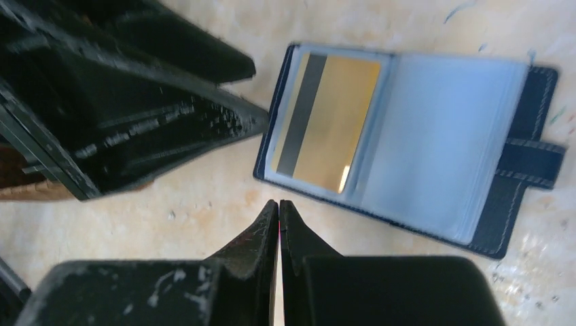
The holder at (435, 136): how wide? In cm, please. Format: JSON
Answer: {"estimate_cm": 9.7}
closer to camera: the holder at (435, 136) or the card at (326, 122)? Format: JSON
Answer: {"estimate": "holder"}
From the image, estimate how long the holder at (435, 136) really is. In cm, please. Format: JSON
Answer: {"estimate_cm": 17.0}
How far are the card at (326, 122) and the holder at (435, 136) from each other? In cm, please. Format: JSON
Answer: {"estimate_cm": 6.5}
